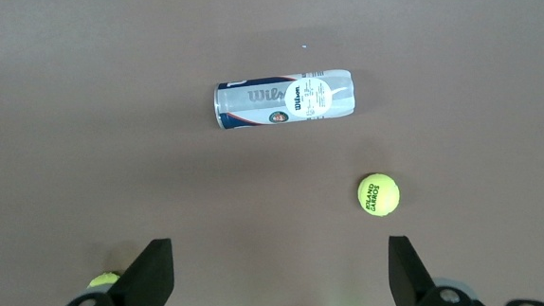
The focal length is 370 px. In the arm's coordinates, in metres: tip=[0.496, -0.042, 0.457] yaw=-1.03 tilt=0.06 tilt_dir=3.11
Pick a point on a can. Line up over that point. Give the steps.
Can: at (313, 96)
Where the gripper would land: (304, 105)
Error right in the image ≈ 0.013 m
Error up in the image ≈ 0.014 m
Image right, in the arm's axes = (cos(yaw), sin(yaw)) = (cos(-1.03), sin(-1.03)) = (0.515, -0.857)
Image up, in the arm's axes = (-sin(yaw), cos(yaw)) = (0.857, 0.515)
Move = error right * image right + error up * image up = 0.013 * (0.515, -0.857) + 0.014 * (0.857, 0.515) = (0.019, -0.004) m
Goal = tip + move = (0.496, -0.042) + (0.019, -0.004) = (0.515, -0.046) m
Distance to move = sqrt(0.019^2 + (-0.004)^2) = 0.019 m
Lined up already (within 0.02 m)? 0.019 < 0.02, so yes
